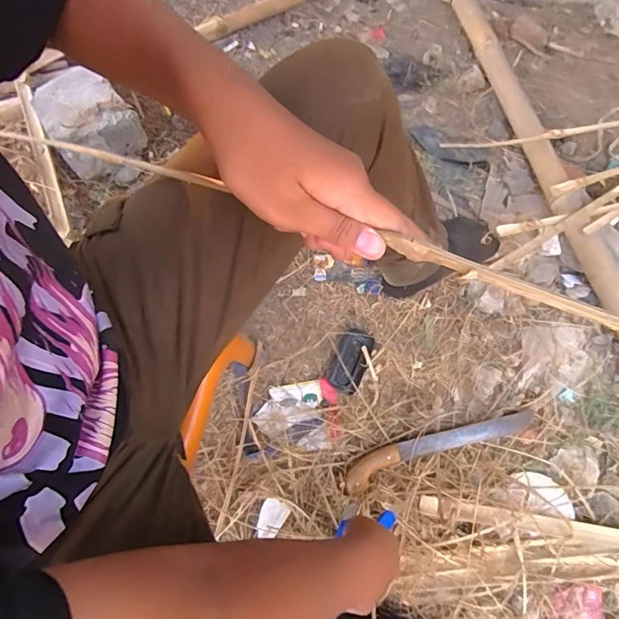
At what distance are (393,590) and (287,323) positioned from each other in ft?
1.425

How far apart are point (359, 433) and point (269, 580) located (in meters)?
0.443

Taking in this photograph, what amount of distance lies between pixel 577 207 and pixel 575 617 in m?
0.674

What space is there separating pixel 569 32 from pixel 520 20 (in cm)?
11.5

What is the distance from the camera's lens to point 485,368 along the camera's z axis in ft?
2.448

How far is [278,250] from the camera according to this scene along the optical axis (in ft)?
1.340

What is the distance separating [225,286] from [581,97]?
968 mm

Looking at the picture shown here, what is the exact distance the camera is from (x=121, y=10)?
300 millimetres

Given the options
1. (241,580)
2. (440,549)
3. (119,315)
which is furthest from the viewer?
(440,549)

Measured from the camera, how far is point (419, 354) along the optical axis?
0.769 m

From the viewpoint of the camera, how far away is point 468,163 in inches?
34.16

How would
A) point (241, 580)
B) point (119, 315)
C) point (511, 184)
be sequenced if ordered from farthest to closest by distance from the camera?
point (511, 184) → point (119, 315) → point (241, 580)

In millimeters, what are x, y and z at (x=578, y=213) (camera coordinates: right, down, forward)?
(487, -175, 787)

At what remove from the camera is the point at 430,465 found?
0.686 metres

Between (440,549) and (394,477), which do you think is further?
(394,477)

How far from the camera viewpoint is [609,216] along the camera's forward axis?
0.807 meters

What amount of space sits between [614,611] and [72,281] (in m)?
0.849

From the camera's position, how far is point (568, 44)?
99.1cm

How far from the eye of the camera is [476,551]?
64.4cm

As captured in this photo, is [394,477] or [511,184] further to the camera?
[511,184]

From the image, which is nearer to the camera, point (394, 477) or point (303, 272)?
point (394, 477)

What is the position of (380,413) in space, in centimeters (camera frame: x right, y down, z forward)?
(11.8, 17.3, 72.3)

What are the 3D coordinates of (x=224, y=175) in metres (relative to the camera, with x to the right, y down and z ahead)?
(-0.051, -0.080, 0.261)
